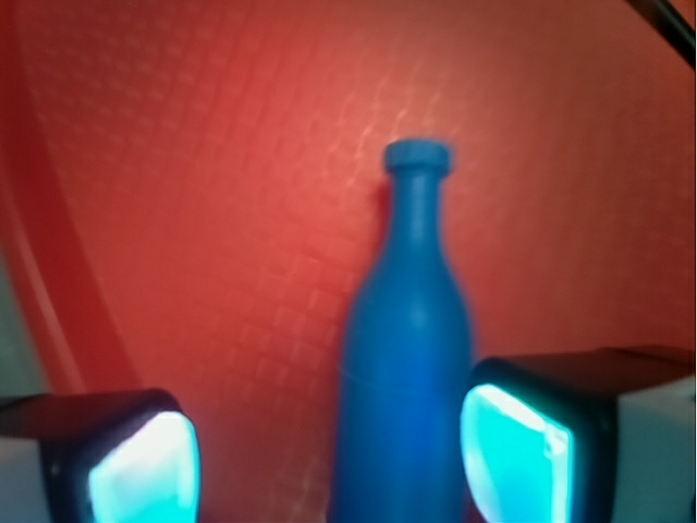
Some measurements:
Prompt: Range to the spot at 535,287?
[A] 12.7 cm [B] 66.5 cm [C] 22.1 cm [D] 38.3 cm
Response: A

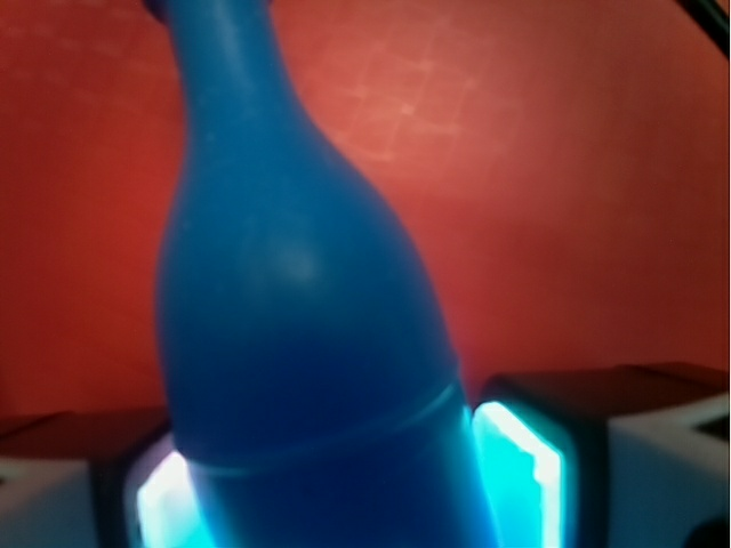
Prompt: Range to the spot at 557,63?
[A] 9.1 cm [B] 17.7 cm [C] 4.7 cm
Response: A

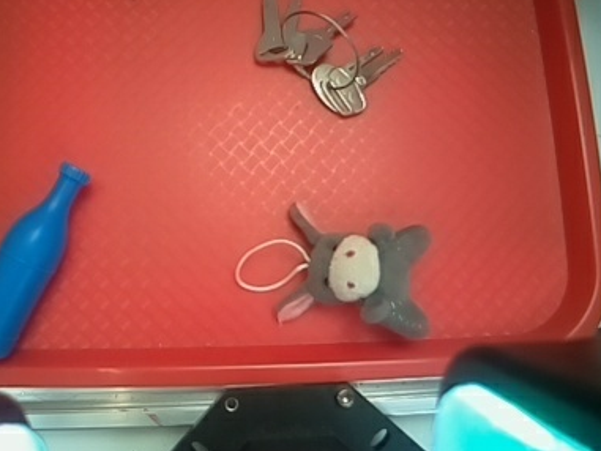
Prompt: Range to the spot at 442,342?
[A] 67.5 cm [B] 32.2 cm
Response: B

